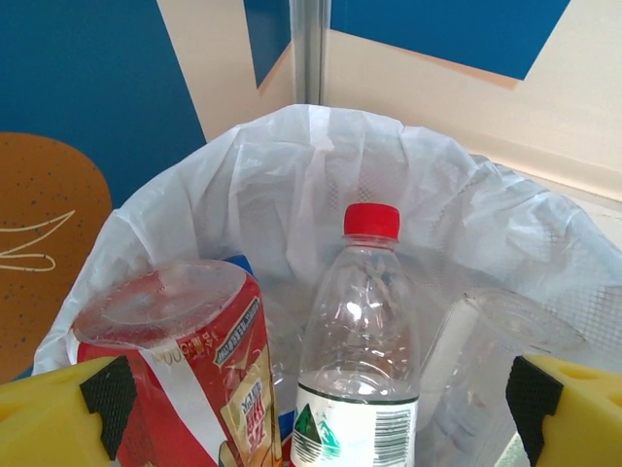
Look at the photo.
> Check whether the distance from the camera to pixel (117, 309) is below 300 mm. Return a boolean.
true
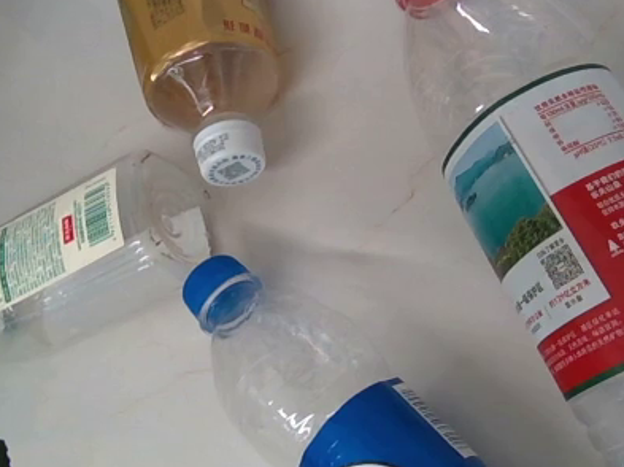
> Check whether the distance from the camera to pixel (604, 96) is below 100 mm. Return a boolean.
false
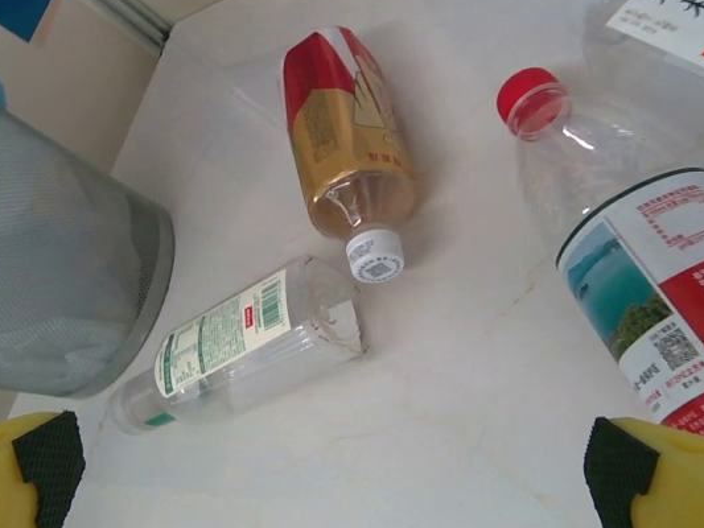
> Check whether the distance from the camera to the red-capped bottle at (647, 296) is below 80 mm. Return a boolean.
false
